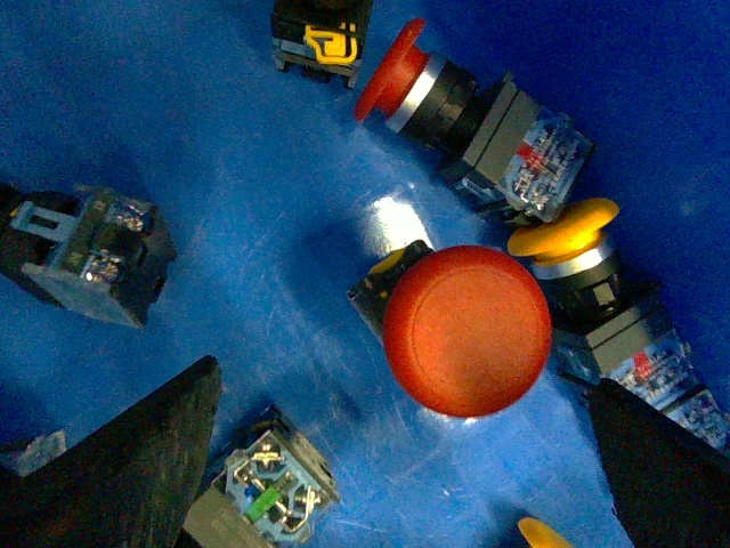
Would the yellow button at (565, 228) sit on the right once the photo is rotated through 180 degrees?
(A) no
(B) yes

(A) no

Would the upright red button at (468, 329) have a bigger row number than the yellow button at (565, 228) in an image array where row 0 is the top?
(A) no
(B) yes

(B) yes

